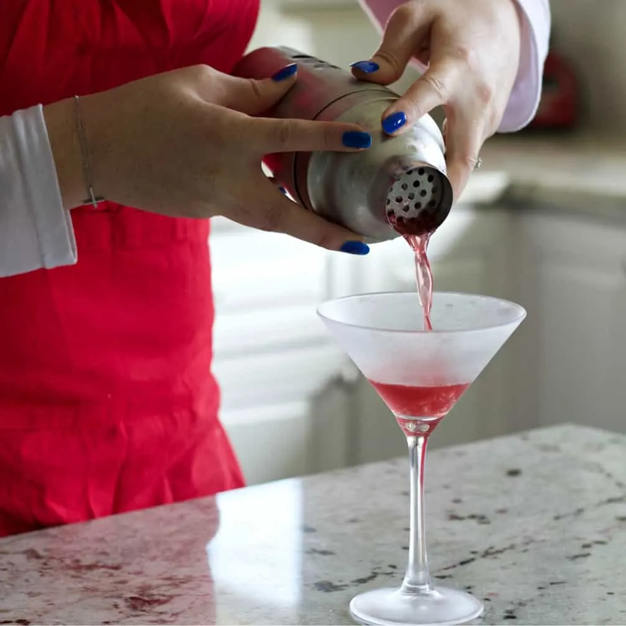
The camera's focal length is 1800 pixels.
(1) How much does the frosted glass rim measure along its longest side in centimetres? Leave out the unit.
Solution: 11.2
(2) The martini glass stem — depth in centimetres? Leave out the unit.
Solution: 98.6
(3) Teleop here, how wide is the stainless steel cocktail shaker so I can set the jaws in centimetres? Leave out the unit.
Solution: 7.9
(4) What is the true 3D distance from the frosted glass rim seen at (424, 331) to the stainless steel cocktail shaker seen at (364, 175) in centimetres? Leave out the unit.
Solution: 9.2
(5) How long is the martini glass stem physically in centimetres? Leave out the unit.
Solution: 8.7
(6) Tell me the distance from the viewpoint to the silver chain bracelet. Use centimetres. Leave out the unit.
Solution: 102.5
